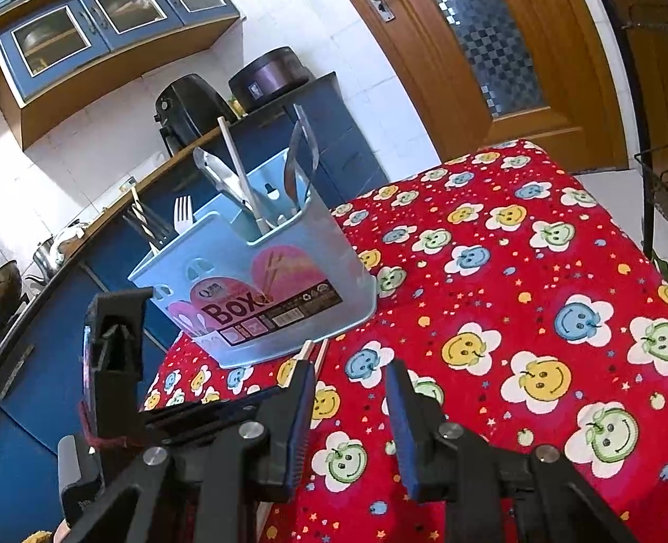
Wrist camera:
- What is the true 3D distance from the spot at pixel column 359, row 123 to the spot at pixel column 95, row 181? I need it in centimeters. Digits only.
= 118.6
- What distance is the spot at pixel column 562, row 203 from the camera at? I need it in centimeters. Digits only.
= 22.6
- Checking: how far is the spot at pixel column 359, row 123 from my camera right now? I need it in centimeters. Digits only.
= 143.5
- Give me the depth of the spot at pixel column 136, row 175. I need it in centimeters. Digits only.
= 109.9
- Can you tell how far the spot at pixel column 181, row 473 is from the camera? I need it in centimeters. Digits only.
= 6.4
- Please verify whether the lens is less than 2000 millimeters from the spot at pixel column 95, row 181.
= Yes
